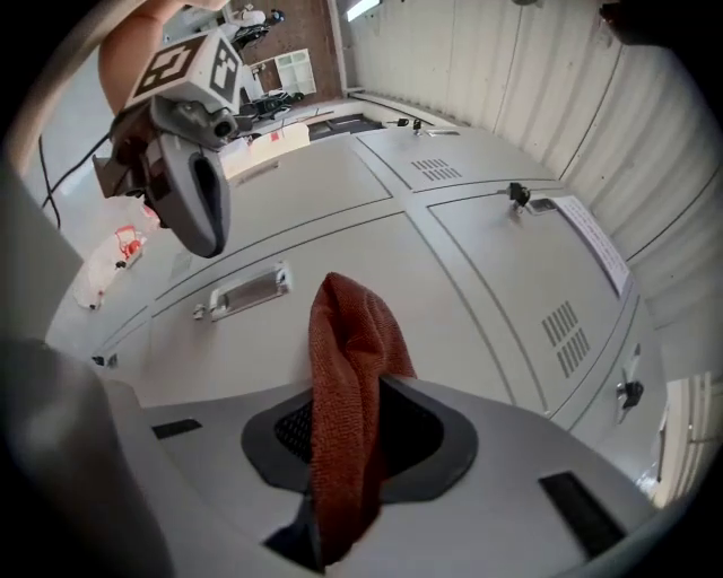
Question: Which of these is closer to the viewer: the point at x=296, y=298 or the red cloth at x=351, y=362? Reply in plain English.
Answer: Pretty sure it's the red cloth at x=351, y=362.

Question: Determine the distance from the red cloth at x=351, y=362 to the point at x=306, y=311. Roughly is fine. Reply in plain English.
Answer: They're about 7 centimetres apart.

Question: Estimate how far from the lens the point at x=354, y=429 is. Roughly is fine. Reply in plain English.
Answer: I'd estimate 7 centimetres.

Question: Tell me the distance from the camera to the locker door at x=452, y=295. Roughly is fine. Reply in plain English.
Answer: The depth is 14 centimetres.

Question: The point at x=296, y=287 or the point at x=299, y=142, which one's closer? Reply in plain English.
Answer: The point at x=296, y=287 is closer.

Question: Camera distance of the point at x=220, y=335? Roughly is fine. Reply in plain English.
Answer: Maybe 15 centimetres.

Question: Would you say the point at x=269, y=278 lies more than 22 centimetres from where the camera is?
Answer: Nope.

Question: Could you estimate how far the point at x=306, y=311 is from the camera? Roughly is fine. Reply in plain English.
Answer: Looks like 15 centimetres.

